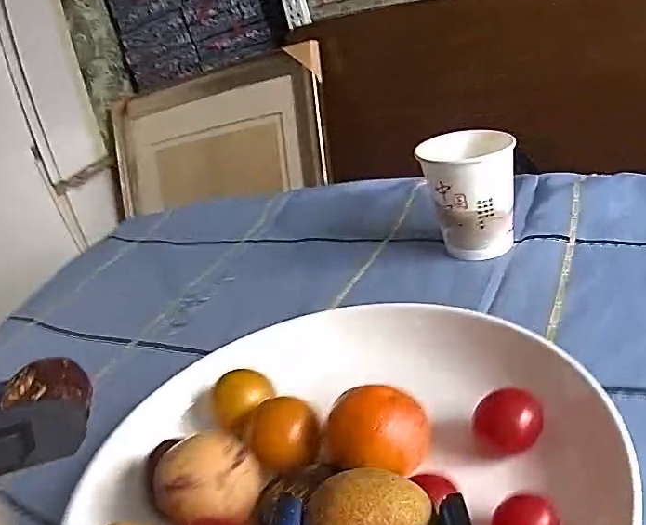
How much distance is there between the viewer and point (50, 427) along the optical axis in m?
0.15

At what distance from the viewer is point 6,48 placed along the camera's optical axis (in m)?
1.31

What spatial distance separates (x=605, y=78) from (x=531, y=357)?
997mm

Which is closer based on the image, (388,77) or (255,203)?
(255,203)

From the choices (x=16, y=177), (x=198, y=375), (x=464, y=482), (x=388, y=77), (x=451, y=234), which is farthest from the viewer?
(x=16, y=177)

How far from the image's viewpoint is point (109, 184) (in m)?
1.65

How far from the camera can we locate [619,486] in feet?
0.60

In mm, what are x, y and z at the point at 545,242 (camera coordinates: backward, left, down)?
(-419, -169, -20)

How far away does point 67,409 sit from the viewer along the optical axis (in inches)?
6.27

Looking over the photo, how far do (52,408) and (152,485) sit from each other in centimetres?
11.3

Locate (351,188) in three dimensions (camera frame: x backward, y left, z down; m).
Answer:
(-0.597, -0.029, -0.078)

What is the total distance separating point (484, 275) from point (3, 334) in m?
0.48

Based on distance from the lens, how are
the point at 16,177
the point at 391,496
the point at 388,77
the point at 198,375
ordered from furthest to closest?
the point at 16,177 → the point at 388,77 → the point at 198,375 → the point at 391,496

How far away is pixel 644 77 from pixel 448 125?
1.458 feet

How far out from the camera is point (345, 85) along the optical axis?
1.30 meters

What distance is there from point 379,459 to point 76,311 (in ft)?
1.35

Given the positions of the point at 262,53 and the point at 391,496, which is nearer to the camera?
the point at 391,496

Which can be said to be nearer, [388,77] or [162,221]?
[162,221]

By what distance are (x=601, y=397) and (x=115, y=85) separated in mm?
1710

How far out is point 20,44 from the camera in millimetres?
1333

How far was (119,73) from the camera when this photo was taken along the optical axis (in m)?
1.63

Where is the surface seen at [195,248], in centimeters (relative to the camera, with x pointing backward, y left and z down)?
(-58.9, 13.2, -1.7)

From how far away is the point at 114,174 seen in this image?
1666mm
